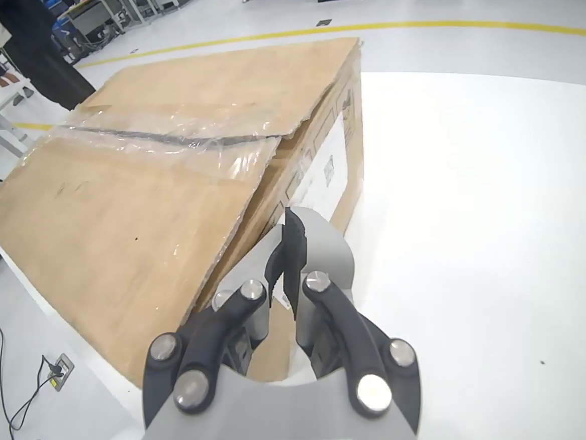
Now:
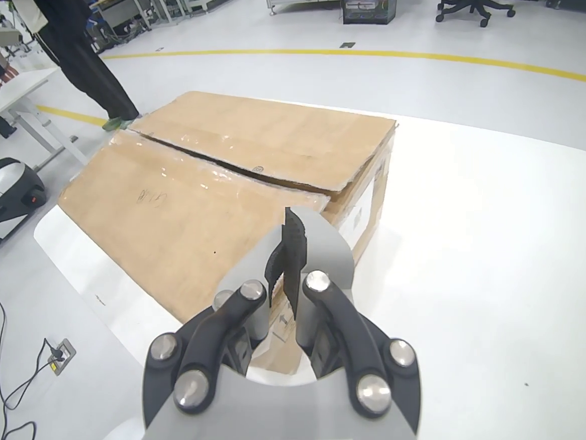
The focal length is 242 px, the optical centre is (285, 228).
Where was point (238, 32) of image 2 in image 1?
[212, 24]
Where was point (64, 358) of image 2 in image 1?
[63, 373]
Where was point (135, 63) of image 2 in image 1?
[111, 67]
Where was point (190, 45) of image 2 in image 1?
[164, 42]
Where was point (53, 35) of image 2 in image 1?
[19, 49]
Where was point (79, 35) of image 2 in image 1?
[46, 45]
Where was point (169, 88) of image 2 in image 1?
hidden
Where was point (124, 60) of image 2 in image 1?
[100, 66]
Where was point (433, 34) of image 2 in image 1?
[411, 2]
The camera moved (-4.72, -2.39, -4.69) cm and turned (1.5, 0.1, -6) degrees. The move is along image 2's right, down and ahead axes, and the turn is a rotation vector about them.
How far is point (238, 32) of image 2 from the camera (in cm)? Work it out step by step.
Same point in image 1: (212, 24)
Lens distortion: too large to triangulate
Depth by eye: about 287.8 cm
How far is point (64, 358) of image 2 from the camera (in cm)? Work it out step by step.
Same point in image 1: (63, 373)
Lens distortion: too large to triangulate
Depth by eye: about 100.7 cm
